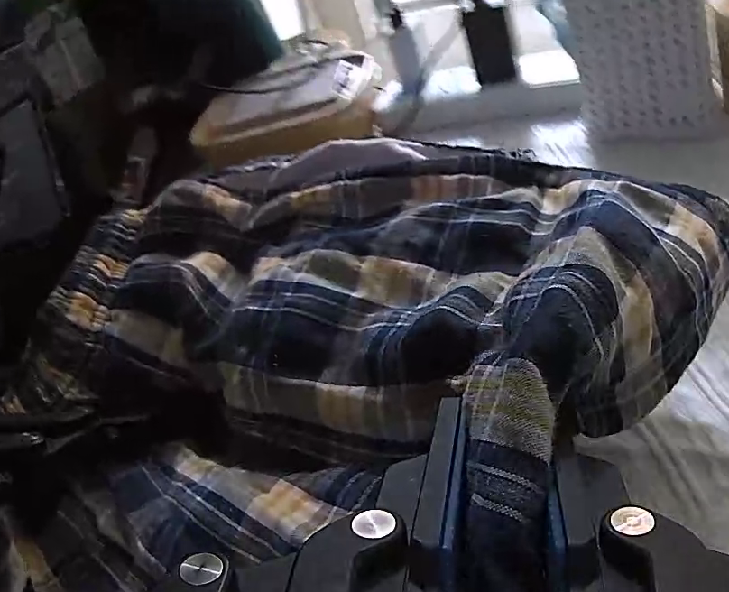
depth at the point at column 84, row 144 = 54 cm
greater camera distance (the point at column 368, row 391, the point at column 576, row 300) = the point at column 368, row 391
depth order the point at column 419, row 33 vs the point at column 581, row 562 - farther = the point at column 419, row 33
